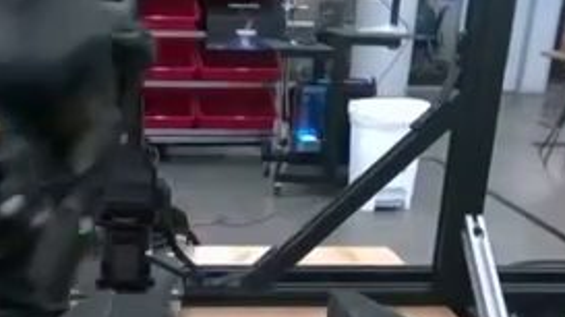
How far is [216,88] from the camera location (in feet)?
13.821

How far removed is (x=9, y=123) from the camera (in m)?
0.276

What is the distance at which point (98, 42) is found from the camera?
0.285 m

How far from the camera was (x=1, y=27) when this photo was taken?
27.0cm

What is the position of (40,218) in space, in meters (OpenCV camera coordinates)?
(-0.105, 0.026, 0.278)

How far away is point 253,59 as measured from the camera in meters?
4.248

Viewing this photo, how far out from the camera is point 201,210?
146.37 inches

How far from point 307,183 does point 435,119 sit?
3.638 meters

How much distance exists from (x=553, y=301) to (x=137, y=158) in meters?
0.495

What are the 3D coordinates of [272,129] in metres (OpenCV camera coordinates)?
(-0.082, -0.182, 4.398)

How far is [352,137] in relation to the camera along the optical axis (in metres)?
3.827

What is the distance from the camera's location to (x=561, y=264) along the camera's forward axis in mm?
882

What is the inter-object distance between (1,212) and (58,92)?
0.056m

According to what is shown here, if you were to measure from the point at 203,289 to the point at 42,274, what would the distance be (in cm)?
45.9

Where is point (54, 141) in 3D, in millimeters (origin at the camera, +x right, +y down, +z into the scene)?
(-100, -8, 286)

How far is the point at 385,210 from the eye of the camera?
3964 mm

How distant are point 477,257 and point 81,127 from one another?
0.546 meters

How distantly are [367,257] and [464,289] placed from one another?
0.489 feet
